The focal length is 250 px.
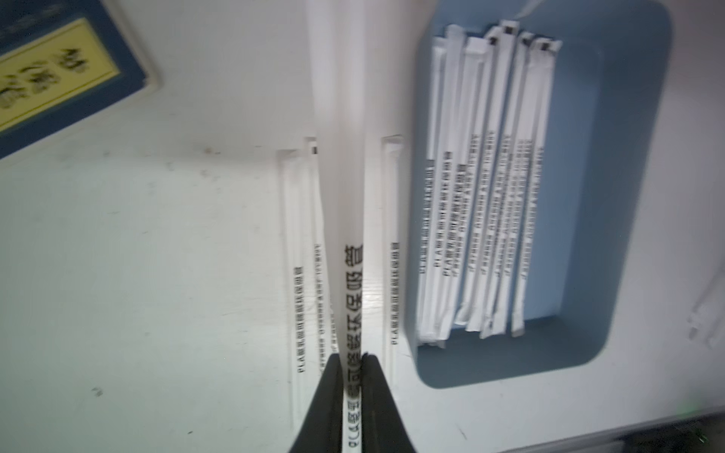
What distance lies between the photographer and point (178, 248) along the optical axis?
0.185 metres

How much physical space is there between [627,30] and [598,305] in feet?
0.692

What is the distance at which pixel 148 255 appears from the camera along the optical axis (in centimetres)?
18.2

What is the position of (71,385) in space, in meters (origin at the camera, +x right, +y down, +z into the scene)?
(-0.214, 0.114, 0.189)

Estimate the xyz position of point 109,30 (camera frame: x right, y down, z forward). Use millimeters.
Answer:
(-144, -105, 146)

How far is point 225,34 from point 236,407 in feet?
0.881

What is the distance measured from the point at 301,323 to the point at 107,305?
0.456 feet

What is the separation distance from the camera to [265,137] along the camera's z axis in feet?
0.594

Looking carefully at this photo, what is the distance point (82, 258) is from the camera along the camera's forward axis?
17.4 cm

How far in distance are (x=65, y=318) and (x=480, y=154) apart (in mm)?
331

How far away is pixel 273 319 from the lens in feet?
0.682

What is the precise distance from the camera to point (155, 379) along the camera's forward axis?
0.655 feet

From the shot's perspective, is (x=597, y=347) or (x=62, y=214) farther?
(x=597, y=347)

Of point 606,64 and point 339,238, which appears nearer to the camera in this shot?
point 339,238

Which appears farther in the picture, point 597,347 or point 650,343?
point 650,343

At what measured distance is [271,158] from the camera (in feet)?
0.605

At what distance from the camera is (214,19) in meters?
0.163

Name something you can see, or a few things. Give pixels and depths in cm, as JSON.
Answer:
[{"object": "storage box", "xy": [627, 197], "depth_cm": 21.3}]
